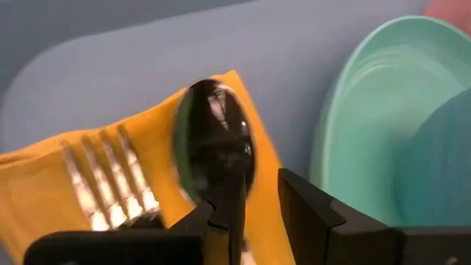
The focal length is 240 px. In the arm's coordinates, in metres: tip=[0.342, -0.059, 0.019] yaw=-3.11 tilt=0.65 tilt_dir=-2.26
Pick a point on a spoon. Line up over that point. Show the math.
Spoon: pixel (213, 150)
Where the gripper would land: (254, 176)
Offset right in the image ≈ -0.022 m
Offset up in the image ≈ 0.012 m
Image right, in the arm's axes = (cos(yaw), sin(yaw)) = (cos(-3.11), sin(-3.11)) = (-1.000, -0.032)
Image up, in the arm's axes = (-sin(yaw), cos(yaw)) = (0.032, -1.000)
Move = offset right × image right + offset up × image up = -0.022 × (-1.000, -0.032) + 0.012 × (0.032, -1.000) = (0.022, -0.011) m
New position = tip + move = (0.342, -0.059) + (0.022, -0.011) = (0.364, -0.070) m
Length of the move = √(0.022² + (-0.011)²) = 0.025 m
Lined up before moving (within 0.02 m)? 0.025 ≥ 0.02, so no
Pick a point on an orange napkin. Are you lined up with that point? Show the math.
Orange napkin: pixel (37, 199)
Where the gripper would land: (254, 176)
Offset right in the image ≈ -0.085 m
Offset up in the image ≈ -0.007 m
Image right, in the arm's axes = (cos(yaw), sin(yaw)) = (cos(-3.11), sin(-3.11)) = (-1.000, -0.032)
Image up, in the arm's axes = (-sin(yaw), cos(yaw)) = (0.032, -1.000)
Move = offset right × image right + offset up × image up = -0.085 × (-1.000, -0.032) + (-0.007) × (0.032, -1.000) = (0.085, 0.010) m
New position = tip + move = (0.342, -0.059) + (0.085, 0.010) = (0.427, -0.049) m
Length of the move = √(0.085² + 0.010²) = 0.086 m
Lined up (within 0.02 m)? 0.086 ≥ 0.02, so no
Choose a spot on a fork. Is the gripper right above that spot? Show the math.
Fork: pixel (110, 180)
Where the gripper would land: (254, 176)
Offset right in the image ≈ -0.062 m
Offset up in the image ≈ -0.001 m
Image right, in the arm's axes = (cos(yaw), sin(yaw)) = (cos(-3.11), sin(-3.11)) = (-1.000, -0.032)
Image up, in the arm's axes = (-sin(yaw), cos(yaw)) = (0.032, -1.000)
Move = offset right × image right + offset up × image up = -0.062 × (-1.000, -0.032) + (-0.001) × (0.032, -1.000) = (0.062, 0.003) m
New position = tip + move = (0.342, -0.059) + (0.062, 0.003) = (0.404, -0.056) m
Length of the move = √(0.062² + 0.003²) = 0.062 m
Lined up (within 0.02 m)? 0.062 ≥ 0.02, so no
